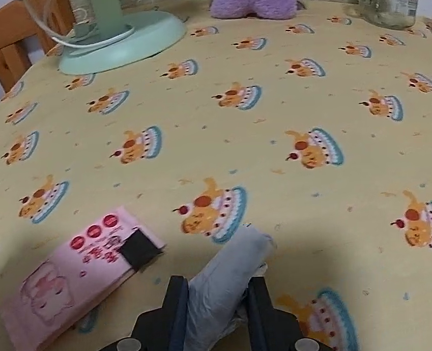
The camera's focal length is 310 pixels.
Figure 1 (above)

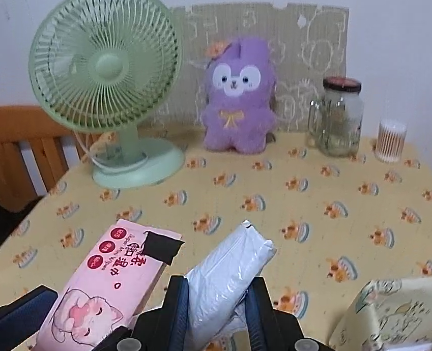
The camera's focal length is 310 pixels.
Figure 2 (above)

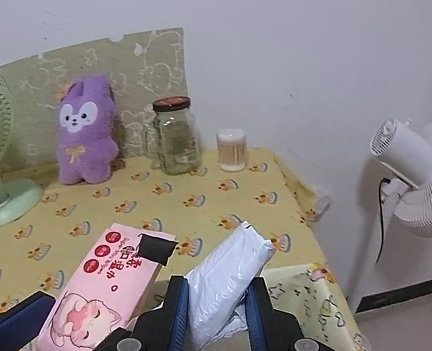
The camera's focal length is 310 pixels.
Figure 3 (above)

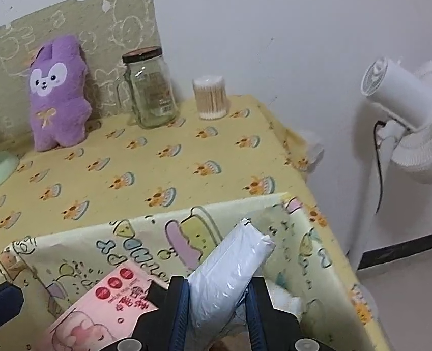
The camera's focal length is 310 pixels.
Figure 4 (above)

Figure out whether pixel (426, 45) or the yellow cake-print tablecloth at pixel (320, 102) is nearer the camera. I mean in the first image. the yellow cake-print tablecloth at pixel (320, 102)
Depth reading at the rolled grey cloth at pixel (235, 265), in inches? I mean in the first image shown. 4.5 in
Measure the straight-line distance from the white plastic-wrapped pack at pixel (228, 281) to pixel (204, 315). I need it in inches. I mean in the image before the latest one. 0.6 in
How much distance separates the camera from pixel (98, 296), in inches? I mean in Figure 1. 5.1 in
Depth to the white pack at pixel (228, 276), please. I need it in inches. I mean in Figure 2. 4.5 in
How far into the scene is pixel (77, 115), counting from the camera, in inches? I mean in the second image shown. 16.2 in
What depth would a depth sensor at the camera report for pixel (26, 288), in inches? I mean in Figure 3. 13.5 in
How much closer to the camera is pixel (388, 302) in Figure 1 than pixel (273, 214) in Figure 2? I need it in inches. 12.1 in
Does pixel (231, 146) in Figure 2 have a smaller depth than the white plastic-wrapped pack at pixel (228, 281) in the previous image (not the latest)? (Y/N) N
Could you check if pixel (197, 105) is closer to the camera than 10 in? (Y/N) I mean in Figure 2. N
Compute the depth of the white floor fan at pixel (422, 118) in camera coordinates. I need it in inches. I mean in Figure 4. 20.5 in
